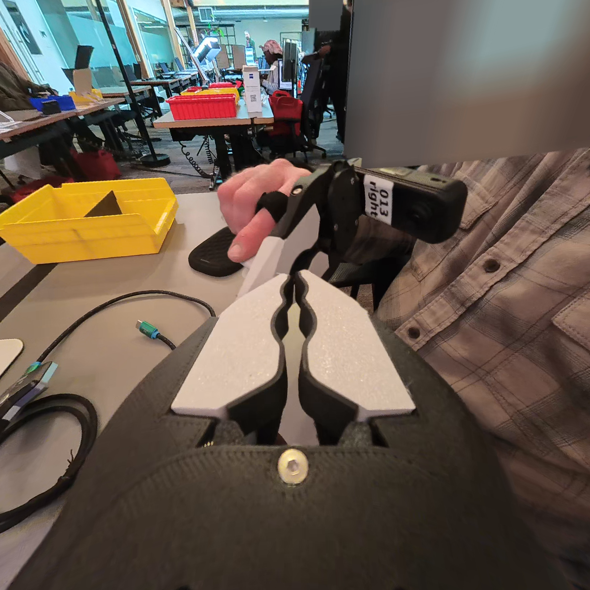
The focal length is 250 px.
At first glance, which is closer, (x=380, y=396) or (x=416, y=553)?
(x=416, y=553)

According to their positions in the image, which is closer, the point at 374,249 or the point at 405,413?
the point at 405,413

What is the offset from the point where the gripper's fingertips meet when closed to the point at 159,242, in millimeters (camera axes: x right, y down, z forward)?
(-305, -108, 415)

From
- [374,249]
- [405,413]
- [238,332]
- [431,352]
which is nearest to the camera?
[405,413]

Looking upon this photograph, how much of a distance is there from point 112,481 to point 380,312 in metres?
0.336

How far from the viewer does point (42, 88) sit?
2.456 metres

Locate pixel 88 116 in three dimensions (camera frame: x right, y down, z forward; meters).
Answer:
(-2.238, -1.941, 2.685)

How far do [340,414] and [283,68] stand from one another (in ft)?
10.731

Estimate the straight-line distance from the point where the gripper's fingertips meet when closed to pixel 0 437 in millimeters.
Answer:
419

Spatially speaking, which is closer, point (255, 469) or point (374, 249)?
point (255, 469)

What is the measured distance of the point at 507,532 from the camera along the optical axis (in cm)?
4.4

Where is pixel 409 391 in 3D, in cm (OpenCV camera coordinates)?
(3.1, 2.6, 6.7)

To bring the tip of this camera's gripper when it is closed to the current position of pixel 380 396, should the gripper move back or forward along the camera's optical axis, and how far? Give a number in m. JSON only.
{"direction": "back", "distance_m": 0.077}

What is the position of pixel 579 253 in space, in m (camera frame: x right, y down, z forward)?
(0.195, -0.028, 0.170)

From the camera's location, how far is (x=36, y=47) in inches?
185.01

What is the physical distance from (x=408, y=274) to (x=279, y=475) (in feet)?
1.092

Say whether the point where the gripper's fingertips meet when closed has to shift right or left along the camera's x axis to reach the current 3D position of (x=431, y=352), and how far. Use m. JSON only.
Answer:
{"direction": "right", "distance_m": 0.143}

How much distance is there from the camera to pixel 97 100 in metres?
2.901

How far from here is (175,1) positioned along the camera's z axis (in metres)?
4.885

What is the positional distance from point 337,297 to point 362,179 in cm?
15.1

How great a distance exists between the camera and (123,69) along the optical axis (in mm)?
2755

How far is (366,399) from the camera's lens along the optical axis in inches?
2.57

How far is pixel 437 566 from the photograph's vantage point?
3.8 centimetres

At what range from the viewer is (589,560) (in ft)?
0.703

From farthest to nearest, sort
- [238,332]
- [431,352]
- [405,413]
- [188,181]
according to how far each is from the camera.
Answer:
[188,181], [431,352], [238,332], [405,413]

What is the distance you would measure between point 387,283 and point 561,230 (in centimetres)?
26.2

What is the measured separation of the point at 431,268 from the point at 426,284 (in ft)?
0.079
